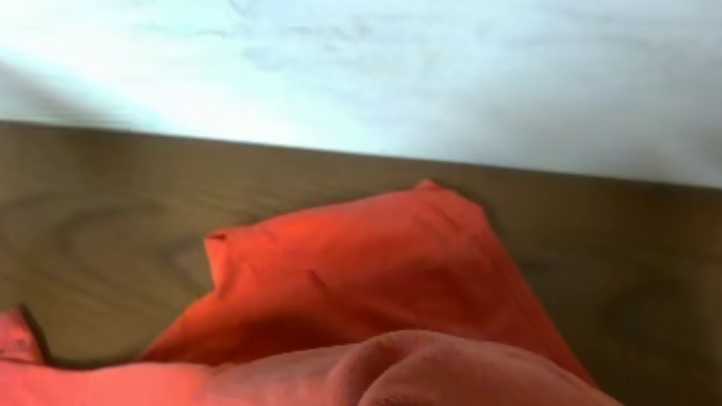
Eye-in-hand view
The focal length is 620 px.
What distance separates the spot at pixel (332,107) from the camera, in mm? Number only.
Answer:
424
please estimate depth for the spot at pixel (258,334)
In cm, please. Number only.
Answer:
43.4
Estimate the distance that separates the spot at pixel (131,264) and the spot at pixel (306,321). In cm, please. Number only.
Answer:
16.8
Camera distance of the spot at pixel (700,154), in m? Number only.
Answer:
0.364
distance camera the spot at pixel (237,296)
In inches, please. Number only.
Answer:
17.8
